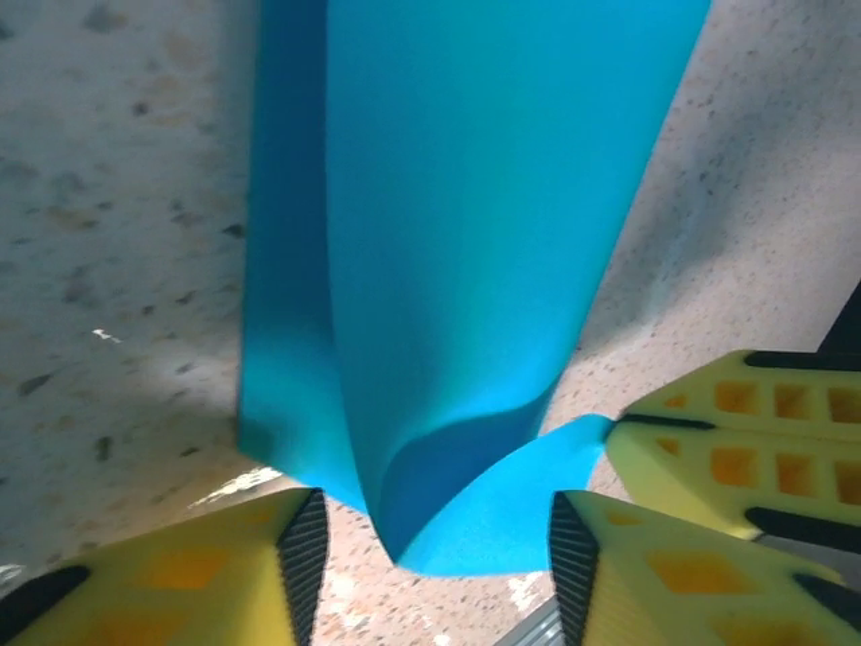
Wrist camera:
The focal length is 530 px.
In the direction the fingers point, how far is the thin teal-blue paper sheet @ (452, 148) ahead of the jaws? The along-axis distance from the fingertips to the thin teal-blue paper sheet @ (452, 148) works out to 2.3 centimeters.
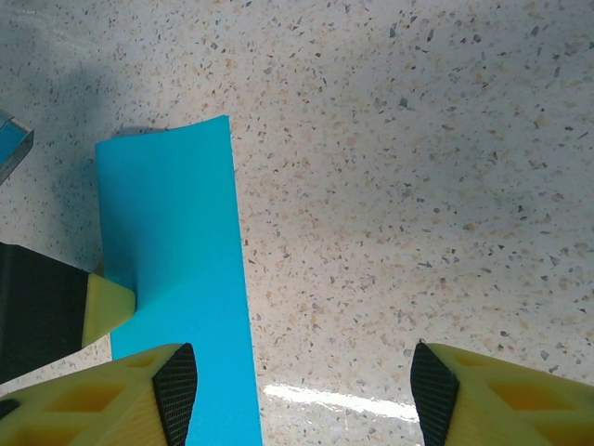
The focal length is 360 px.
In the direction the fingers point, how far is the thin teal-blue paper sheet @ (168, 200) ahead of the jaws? The along-axis distance from the fingertips to the thin teal-blue paper sheet @ (168, 200) works out to 13.1 centimeters.
